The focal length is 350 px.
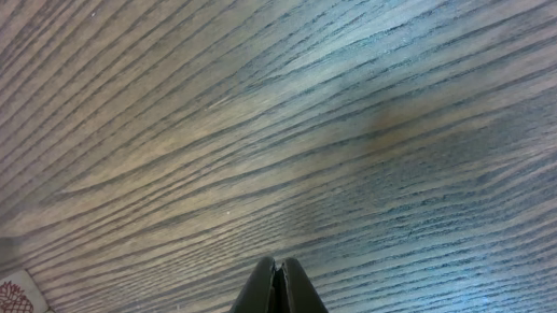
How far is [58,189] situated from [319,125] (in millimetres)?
152

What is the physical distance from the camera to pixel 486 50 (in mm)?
127

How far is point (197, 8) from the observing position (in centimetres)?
15.5

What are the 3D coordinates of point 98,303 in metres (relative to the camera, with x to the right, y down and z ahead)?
(-0.103, 0.085, 0.200)

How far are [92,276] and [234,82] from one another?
140mm

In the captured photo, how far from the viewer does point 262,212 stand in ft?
0.534

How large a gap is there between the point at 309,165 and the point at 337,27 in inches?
2.30

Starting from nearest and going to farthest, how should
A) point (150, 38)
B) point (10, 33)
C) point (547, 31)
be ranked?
point (547, 31)
point (150, 38)
point (10, 33)

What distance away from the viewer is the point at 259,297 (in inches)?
2.77

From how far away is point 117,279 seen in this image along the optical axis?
0.633 feet

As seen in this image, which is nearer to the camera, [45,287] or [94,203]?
[94,203]

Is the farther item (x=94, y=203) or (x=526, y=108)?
(x=94, y=203)

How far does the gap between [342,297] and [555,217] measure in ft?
0.295

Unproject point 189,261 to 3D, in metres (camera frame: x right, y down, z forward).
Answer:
(-0.045, 0.054, 0.178)

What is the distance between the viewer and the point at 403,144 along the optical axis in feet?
0.462

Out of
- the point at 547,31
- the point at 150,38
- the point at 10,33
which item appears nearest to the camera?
the point at 547,31

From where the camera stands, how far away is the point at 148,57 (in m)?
0.166

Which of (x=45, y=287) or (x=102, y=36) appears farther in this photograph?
(x=45, y=287)

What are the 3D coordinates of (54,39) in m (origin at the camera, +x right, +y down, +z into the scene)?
(-0.118, -0.062, 0.180)

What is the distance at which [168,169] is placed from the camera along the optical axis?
173 mm

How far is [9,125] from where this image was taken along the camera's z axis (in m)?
0.198

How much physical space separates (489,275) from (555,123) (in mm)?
64

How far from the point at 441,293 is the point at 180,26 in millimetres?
163
